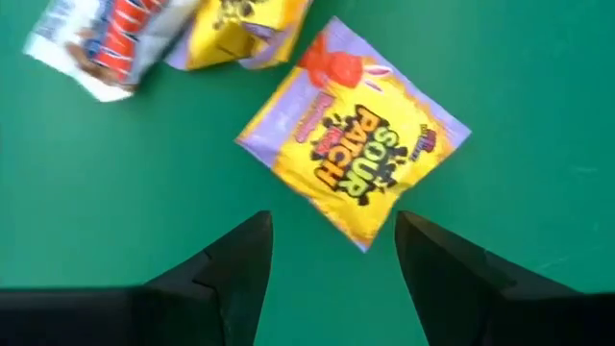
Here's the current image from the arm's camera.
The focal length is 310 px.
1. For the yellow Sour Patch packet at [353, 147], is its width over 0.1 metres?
No
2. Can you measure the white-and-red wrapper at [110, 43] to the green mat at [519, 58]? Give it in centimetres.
Roughly 18.0 centimetres
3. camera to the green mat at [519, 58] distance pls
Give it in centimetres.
Roughly 13.8 centimetres
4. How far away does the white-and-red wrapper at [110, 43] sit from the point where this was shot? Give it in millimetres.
Roughly 134 millimetres
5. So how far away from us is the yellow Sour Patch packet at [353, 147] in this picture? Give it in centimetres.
Roughly 13.6 centimetres
